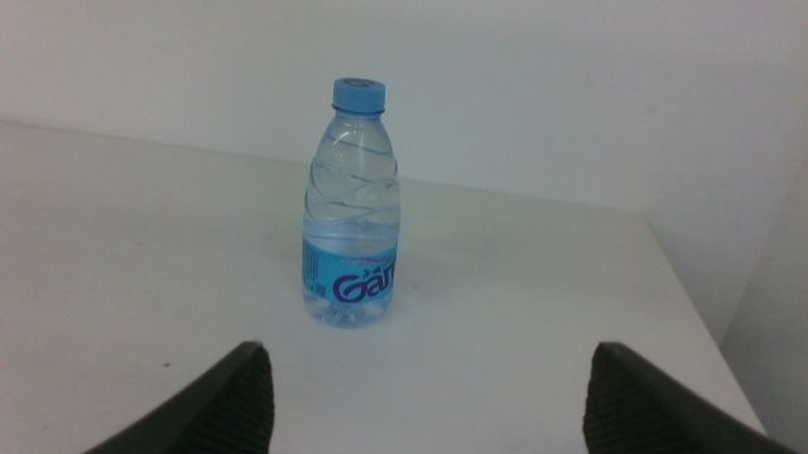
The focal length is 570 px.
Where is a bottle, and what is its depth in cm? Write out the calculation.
Location: (354, 207)
Edge pixels: (305, 200), (399, 206)
Size in the image = √((399 − 305)² + (206 − 200)²) = 94 px
Actual size ≈ 6.4 cm
Depth = focal length × actual size ÷ size in the image = 570 × 6.4 ÷ 94 = 38.8 cm
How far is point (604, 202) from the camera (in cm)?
66.3
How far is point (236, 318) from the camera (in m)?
0.41
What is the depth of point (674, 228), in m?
0.67
